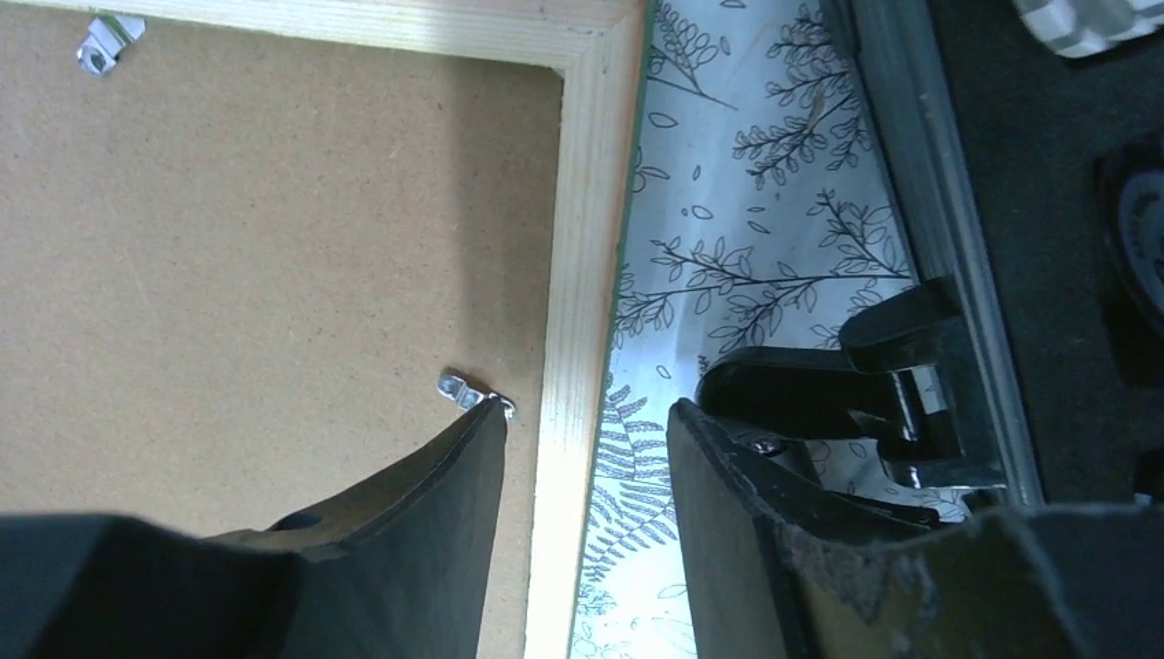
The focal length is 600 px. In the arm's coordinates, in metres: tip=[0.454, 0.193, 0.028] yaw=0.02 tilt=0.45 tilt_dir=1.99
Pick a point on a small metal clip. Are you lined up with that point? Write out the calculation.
Small metal clip: pixel (114, 30)
Spot straight below the gripper: (598, 370)
Offset right in the image ~ -0.113 m
Offset up in the image ~ 0.086 m
Image right, in the arm's axes = (cos(yaw), sin(yaw)) = (cos(0.02), sin(0.02)) = (1.000, 0.020)
Image up, in the arm's axes = (-sin(yaw), cos(yaw)) = (-0.020, 1.000)
Move = offset right * image right + offset up * image up = -0.113 * (1.000, 0.020) + 0.086 * (-0.020, 1.000) = (-0.115, 0.084) m
Target = tip + move = (0.454, 0.193) + (-0.115, 0.084) = (0.339, 0.277) m
Length of the move = sqrt((-0.115)**2 + 0.084**2) = 0.142 m
Lined up (within 0.02 m)? 0.142 >= 0.02, so no
